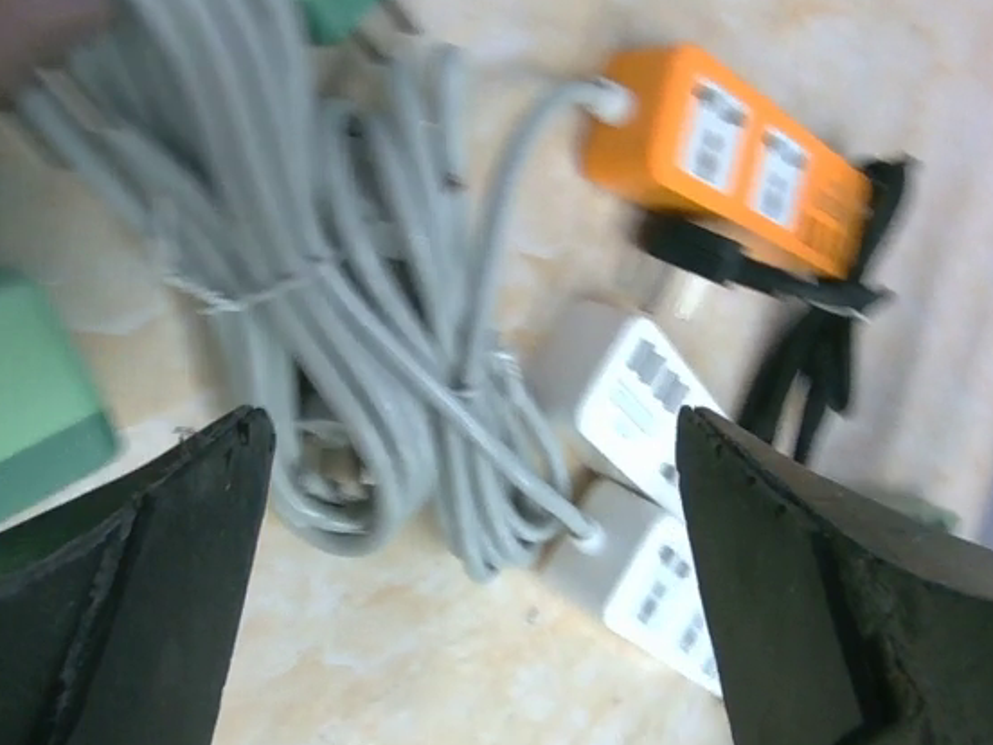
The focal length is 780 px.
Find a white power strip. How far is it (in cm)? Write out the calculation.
Location: (614, 384)
Endpoints: (590, 467), (663, 335)
Apparent span = √((663 - 590)² + (467 - 335)²) = 151 px
Actual span ≈ 5.5 cm
Depth = focal length × actual span / apparent span = 780 × 5.5 / 151 = 28.4 cm
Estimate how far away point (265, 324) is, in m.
0.19
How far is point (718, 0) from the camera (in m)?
0.31
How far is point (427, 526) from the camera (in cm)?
27.2
